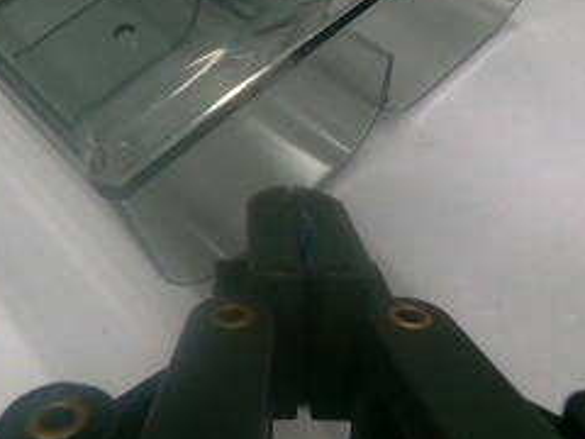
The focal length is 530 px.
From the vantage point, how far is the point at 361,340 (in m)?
0.07

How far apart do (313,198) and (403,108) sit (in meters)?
0.05

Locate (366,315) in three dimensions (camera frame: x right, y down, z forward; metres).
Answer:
(0.010, 0.013, 0.072)

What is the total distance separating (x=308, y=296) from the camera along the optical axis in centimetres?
7.8

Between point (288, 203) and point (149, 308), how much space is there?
0.04 m

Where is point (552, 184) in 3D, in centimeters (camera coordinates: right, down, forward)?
(5.6, -0.8, 11.9)

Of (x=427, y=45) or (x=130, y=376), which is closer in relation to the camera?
(x=130, y=376)

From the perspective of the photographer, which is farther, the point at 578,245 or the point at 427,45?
the point at 427,45

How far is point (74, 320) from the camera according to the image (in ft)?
0.35

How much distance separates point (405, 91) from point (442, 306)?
0.181ft

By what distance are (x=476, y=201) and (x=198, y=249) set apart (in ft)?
0.20

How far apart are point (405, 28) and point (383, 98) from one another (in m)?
0.03

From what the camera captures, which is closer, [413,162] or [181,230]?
[181,230]

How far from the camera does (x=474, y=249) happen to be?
112mm

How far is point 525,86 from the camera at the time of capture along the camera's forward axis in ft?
0.43

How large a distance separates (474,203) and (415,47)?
0.05m

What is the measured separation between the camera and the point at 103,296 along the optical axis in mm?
109

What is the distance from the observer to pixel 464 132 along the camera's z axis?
0.13m

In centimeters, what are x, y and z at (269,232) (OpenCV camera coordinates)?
(-0.4, 0.2, 8.8)

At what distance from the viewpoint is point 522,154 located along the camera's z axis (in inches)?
4.84

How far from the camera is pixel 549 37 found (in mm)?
140
